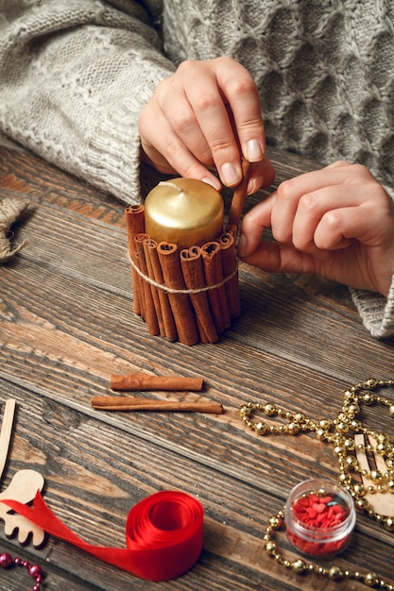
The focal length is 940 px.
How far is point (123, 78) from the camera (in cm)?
85.4
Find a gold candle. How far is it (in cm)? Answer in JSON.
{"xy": [183, 212], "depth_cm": 67.5}
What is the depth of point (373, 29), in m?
0.769
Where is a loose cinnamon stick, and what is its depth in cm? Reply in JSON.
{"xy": [153, 405], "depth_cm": 68.7}
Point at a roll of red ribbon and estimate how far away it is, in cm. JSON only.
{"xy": [165, 534], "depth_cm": 59.9}
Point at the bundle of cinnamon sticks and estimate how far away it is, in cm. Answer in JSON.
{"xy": [187, 278], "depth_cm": 68.9}
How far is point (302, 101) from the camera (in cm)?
85.8
